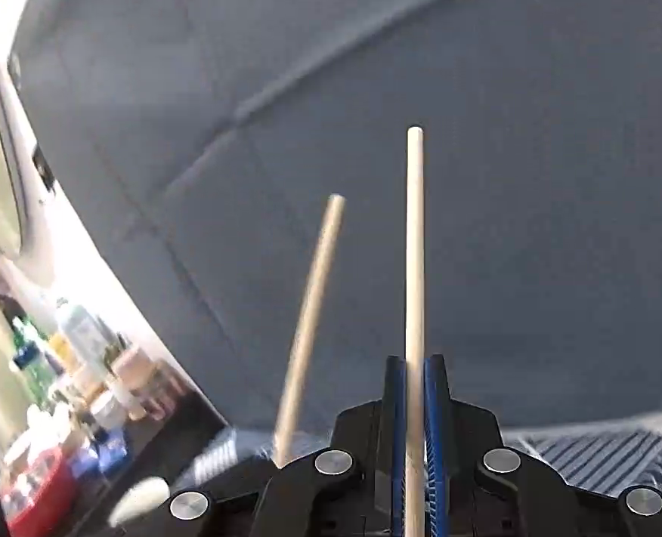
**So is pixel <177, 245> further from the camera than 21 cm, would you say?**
yep

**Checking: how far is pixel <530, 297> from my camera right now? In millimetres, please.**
269 mm

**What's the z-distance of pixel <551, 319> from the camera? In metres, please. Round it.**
0.27 m

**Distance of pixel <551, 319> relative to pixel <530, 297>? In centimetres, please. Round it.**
2 cm

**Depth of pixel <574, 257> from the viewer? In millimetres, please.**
237 mm

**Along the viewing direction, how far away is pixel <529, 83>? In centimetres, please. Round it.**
20 cm

